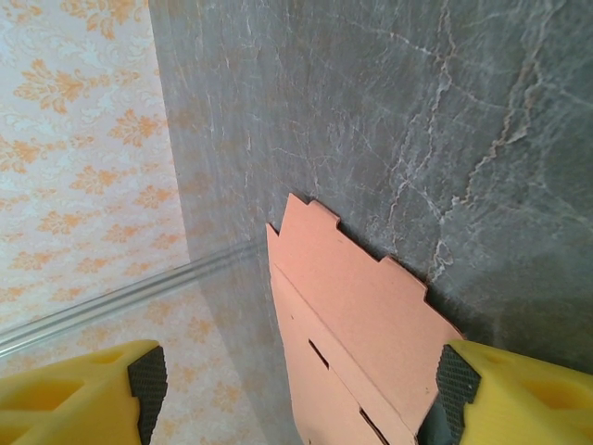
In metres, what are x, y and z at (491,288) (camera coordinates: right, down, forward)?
(0.046, 0.017, 0.086)

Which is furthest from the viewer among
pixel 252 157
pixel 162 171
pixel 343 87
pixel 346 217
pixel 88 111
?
pixel 162 171

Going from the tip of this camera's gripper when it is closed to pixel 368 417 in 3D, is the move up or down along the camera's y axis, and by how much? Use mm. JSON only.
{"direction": "down", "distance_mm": 57}

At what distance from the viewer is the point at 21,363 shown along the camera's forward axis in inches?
25.73

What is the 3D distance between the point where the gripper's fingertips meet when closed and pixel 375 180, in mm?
56

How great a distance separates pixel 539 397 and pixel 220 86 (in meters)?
0.203

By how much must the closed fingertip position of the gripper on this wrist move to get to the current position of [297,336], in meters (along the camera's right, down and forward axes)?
(-0.002, 0.037, 0.128)

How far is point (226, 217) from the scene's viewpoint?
0.310m

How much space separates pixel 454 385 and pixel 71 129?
425mm

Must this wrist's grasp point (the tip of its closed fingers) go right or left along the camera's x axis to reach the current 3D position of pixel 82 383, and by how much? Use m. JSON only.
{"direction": "left", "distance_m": 0.042}

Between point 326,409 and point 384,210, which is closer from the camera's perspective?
point 384,210

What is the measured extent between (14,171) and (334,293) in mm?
406

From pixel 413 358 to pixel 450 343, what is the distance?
0.037 metres

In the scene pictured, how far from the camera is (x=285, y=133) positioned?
6.14 inches

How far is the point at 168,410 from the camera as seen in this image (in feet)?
2.159

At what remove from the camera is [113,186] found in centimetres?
47.8

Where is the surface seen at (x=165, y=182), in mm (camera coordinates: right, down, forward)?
(-194, -54, 519)

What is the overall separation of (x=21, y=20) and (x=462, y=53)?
0.348 m

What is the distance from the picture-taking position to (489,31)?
0.067 metres

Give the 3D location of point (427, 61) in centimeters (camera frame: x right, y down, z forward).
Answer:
(2.9, -3.5, 8.1)

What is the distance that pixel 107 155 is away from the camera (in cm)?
43.0

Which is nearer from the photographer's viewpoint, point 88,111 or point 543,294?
point 543,294

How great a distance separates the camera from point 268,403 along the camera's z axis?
1.498ft

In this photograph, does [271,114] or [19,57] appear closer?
[271,114]

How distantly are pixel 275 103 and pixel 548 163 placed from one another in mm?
112

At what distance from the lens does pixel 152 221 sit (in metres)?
0.583

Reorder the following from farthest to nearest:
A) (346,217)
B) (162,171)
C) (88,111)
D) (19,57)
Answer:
(162,171) → (88,111) → (19,57) → (346,217)
